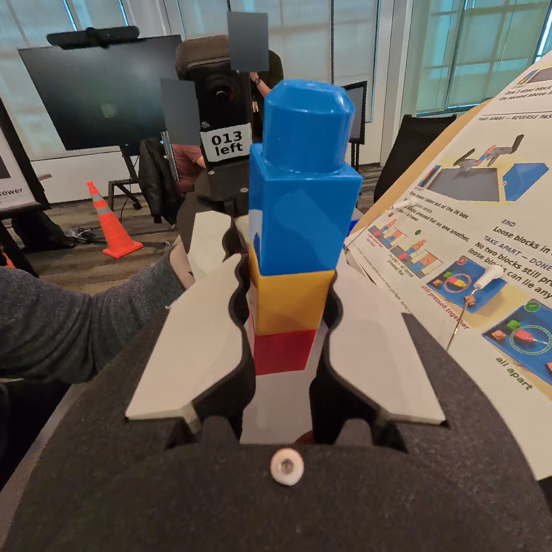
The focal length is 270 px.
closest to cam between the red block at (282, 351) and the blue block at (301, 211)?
the blue block
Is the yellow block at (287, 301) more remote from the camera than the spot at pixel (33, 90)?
no
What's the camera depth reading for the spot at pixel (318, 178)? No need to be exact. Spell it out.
eight centimetres
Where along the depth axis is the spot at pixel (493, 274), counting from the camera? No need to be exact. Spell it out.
eighteen centimetres
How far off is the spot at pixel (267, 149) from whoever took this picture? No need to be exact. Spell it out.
eight centimetres
